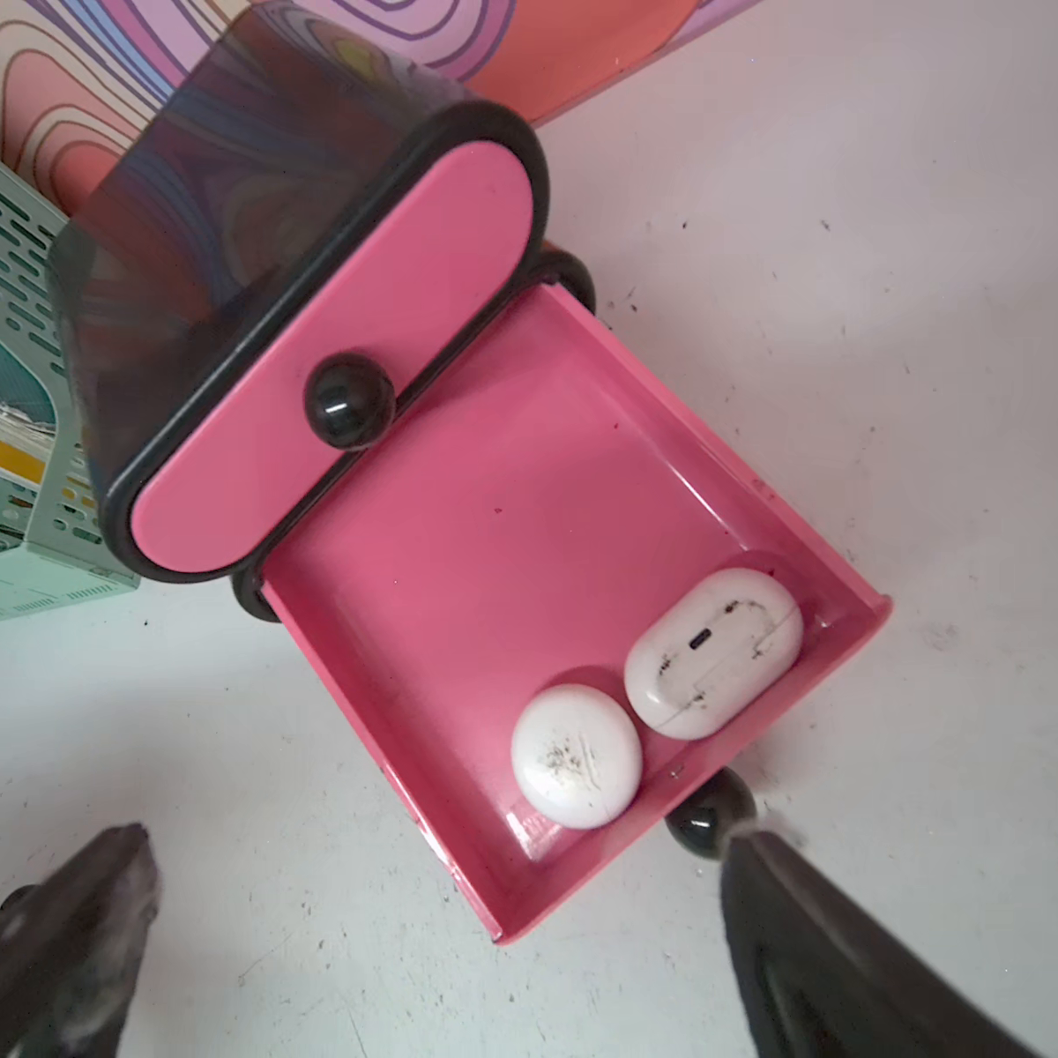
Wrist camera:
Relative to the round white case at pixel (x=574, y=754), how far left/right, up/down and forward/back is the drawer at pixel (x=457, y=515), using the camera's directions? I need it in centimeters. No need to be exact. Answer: Left 4 centimetres, up 8 centimetres and forward 5 centimetres.
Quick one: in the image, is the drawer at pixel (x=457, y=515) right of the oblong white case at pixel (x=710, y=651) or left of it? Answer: Left.
